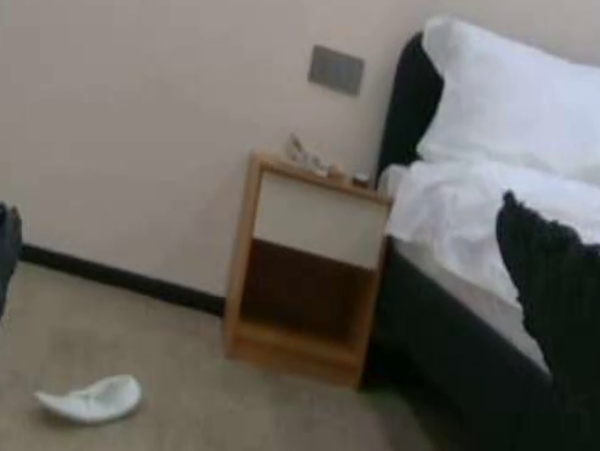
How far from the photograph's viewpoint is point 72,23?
70.82 inches

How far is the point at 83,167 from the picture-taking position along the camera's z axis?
1863mm

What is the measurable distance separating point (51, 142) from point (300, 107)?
820 mm

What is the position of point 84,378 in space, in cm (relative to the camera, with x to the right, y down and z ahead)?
(-50.3, 26.8, 131.8)

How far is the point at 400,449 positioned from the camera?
59.75 inches

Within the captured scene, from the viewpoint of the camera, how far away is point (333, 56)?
1.97 m

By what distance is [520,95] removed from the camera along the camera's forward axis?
182.7 cm

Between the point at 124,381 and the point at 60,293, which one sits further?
the point at 60,293

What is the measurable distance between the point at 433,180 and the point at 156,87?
0.89m

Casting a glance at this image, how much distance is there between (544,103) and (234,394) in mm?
1104

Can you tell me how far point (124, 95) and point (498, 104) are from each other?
3.740 feet

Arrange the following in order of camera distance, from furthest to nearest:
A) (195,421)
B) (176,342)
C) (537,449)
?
(176,342) → (195,421) → (537,449)

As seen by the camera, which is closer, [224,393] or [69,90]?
[224,393]

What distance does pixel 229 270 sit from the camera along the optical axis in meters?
1.96

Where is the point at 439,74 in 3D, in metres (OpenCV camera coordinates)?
(0.417, -0.348, 1.886)

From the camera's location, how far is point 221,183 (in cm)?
195.4

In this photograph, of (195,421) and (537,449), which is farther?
(195,421)

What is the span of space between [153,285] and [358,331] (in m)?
0.69

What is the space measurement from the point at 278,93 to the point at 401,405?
2.707ft

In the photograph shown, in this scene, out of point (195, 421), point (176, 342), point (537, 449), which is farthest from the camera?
point (176, 342)

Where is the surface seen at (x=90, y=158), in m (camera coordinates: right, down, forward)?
(-0.689, -0.167, 1.863)

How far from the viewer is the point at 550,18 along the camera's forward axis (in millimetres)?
2065

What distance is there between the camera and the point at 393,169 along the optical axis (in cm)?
187.5
